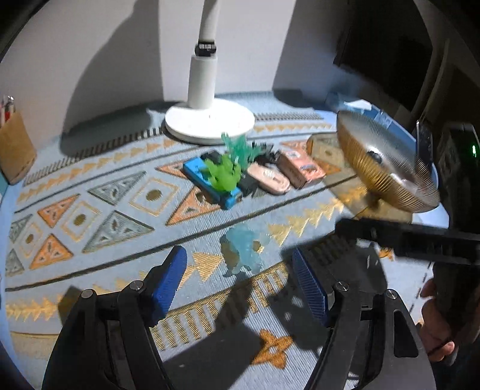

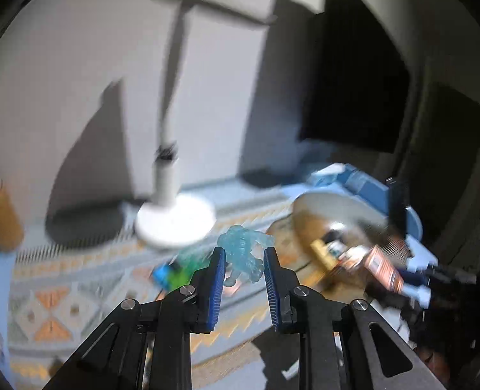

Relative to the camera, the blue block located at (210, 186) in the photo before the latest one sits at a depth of 198 millimeters.
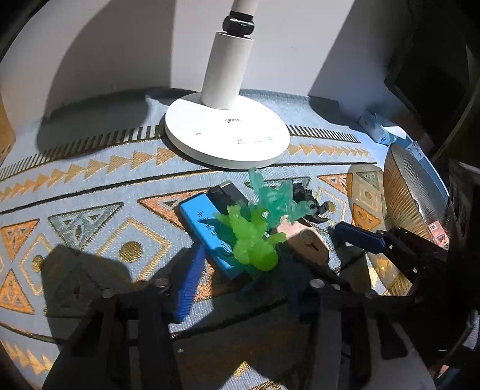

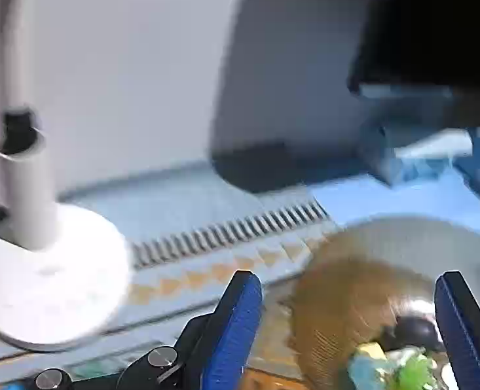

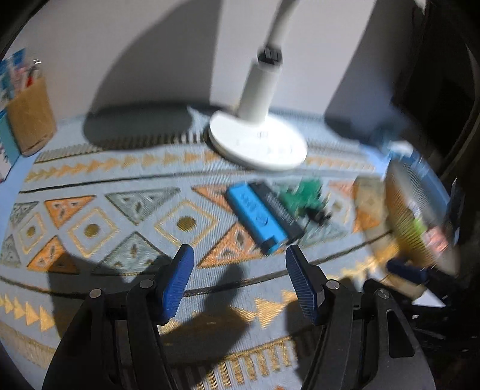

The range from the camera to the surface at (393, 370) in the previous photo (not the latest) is 286 millimeters.
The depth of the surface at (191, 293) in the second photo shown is 73 millimeters.
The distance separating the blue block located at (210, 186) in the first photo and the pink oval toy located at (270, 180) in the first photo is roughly 73 millimeters.
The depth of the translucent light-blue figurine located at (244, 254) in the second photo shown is 124 millimeters.
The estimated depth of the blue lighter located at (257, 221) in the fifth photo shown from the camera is 175 millimeters.
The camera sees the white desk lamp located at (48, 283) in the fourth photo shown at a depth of 318 millimeters.
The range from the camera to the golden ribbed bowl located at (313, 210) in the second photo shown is 429 millimeters.
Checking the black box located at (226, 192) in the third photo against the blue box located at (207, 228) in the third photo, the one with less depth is the blue box.
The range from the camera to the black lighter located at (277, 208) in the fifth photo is 191 millimeters.
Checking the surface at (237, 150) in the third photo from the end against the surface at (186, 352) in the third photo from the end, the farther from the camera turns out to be the surface at (237, 150) in the third photo from the end.
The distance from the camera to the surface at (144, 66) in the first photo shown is 245 millimeters.
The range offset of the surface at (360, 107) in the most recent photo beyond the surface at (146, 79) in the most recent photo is 132 millimeters.
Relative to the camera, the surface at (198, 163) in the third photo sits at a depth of 179 millimeters.
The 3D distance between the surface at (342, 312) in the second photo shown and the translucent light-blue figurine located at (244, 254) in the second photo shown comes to 74 millimeters.
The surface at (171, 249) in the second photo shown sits 315 millimeters from the camera.
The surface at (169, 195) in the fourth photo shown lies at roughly 452 millimeters from the camera.
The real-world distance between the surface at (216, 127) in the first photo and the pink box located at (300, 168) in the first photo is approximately 141 millimeters.
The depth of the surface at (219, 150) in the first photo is 259 millimeters.
